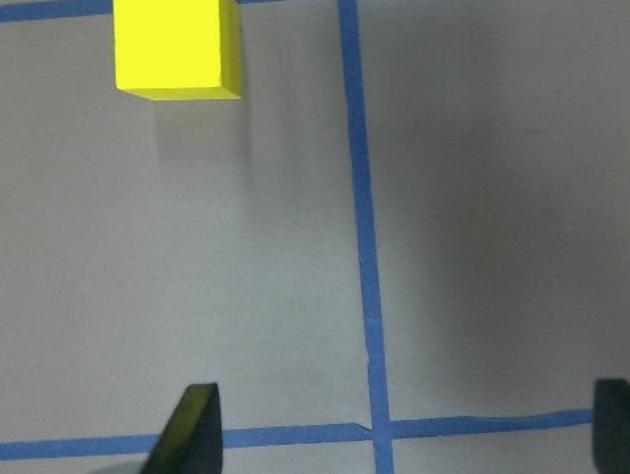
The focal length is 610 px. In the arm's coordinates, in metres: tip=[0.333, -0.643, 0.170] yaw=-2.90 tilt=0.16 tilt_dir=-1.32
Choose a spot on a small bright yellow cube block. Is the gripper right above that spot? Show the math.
Small bright yellow cube block: pixel (177, 27)
Going straight down, the gripper lands at: (382, 296)
Offset right in the image ≈ -0.094 m
Offset up in the image ≈ 0.134 m
Image right, in the arm's axes = (cos(yaw), sin(yaw)) = (cos(-2.90), sin(-2.90)) = (-0.971, -0.239)
Image up, in the arm's axes = (-sin(yaw), cos(yaw)) = (0.239, -0.971)
Move = offset right × image right + offset up × image up = -0.094 × (-0.971, -0.239) + 0.134 × (0.239, -0.971) = (0.123, -0.108) m
Goal = tip + move = (0.333, -0.643) + (0.123, -0.108) = (0.456, -0.751) m
Distance to move = √(0.123² + (-0.108)²) = 0.164 m
Lined up (within 0.02 m)? 0.164 ≥ 0.02, so no
